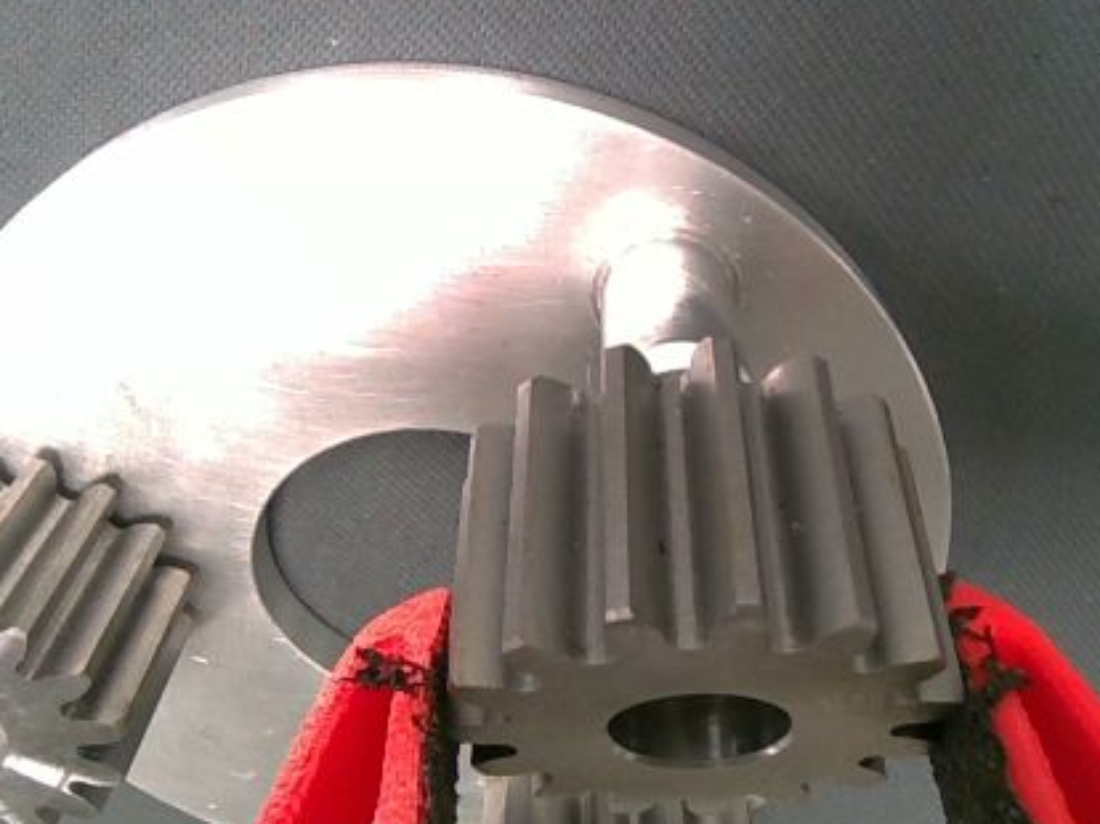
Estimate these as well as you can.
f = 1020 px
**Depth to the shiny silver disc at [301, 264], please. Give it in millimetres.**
117 mm.

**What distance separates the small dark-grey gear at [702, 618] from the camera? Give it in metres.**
0.07 m.

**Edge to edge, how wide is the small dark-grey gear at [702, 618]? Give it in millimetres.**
37 mm.

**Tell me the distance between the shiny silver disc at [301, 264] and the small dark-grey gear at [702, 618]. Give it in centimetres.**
7 cm.

